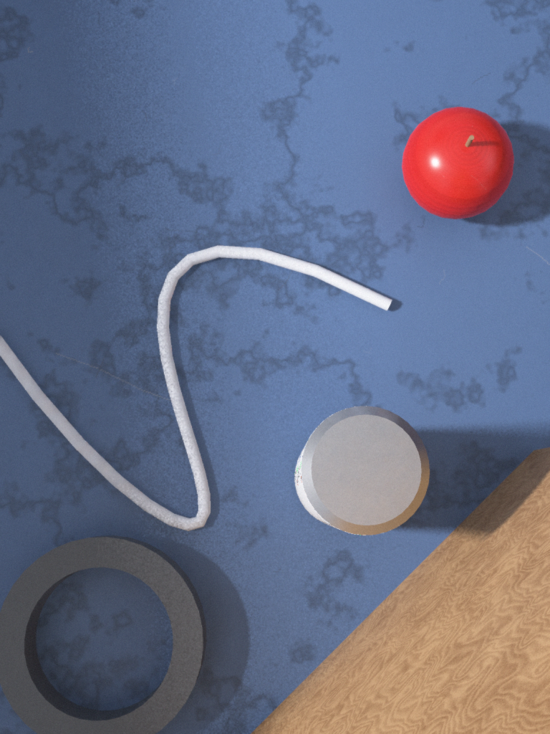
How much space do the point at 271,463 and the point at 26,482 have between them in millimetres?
135

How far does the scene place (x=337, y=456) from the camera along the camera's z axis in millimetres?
388

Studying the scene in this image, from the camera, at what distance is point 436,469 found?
0.521m

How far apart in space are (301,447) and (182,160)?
17.8cm

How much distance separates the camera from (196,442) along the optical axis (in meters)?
0.519

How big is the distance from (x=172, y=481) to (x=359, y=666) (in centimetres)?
15.2

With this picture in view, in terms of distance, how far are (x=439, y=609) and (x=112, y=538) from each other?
18.2cm

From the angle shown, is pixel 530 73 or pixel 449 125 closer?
pixel 449 125

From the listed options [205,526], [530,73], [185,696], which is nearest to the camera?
[185,696]

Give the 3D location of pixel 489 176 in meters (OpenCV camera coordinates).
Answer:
(0.111, -0.099, 0.493)

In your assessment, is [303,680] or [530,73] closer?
[303,680]

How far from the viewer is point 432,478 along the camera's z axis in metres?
0.520

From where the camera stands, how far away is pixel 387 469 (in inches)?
15.25

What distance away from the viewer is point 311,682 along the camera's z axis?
48.5 cm

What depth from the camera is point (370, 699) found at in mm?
360

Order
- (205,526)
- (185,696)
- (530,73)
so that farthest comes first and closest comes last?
(530,73) → (205,526) → (185,696)

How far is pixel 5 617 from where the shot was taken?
1.595ft

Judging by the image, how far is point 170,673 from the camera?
482 mm

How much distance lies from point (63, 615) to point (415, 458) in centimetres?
23.1

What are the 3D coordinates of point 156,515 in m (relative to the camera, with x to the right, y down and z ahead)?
(-0.064, 0.080, 0.511)

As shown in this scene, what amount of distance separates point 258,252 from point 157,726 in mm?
255

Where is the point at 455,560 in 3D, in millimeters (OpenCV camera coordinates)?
(85, 91, 446)
